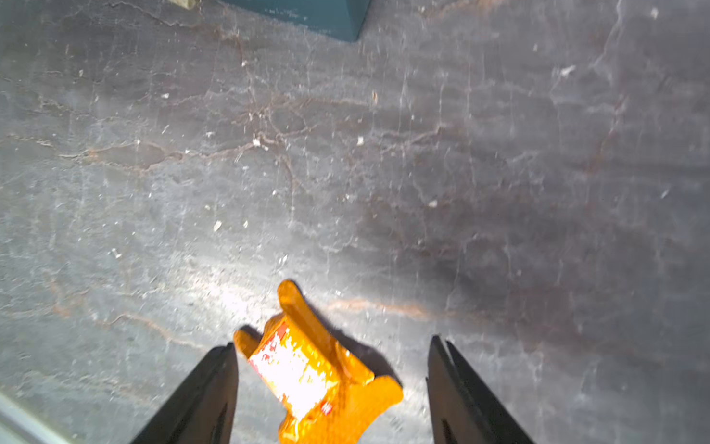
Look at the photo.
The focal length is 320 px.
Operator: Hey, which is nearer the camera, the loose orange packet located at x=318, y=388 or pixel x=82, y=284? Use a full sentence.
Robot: Of the two, the loose orange packet located at x=318, y=388 and pixel x=82, y=284, the one nearest the camera is the loose orange packet located at x=318, y=388.
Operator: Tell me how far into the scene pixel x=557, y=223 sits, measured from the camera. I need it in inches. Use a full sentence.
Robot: In camera coordinates, pixel x=557, y=223 has a depth of 7.2 inches.
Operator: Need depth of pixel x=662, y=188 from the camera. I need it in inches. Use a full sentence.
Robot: The depth of pixel x=662, y=188 is 7.0 inches.
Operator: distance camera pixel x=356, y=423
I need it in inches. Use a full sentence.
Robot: Seen from the camera, pixel x=356, y=423 lies at a depth of 7.5 inches.
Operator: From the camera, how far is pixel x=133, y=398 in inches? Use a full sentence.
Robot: Pixel x=133, y=398 is at a depth of 8.2 inches.
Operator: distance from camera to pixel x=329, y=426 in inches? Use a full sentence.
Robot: The range from the camera to pixel x=329, y=426 is 7.4 inches.
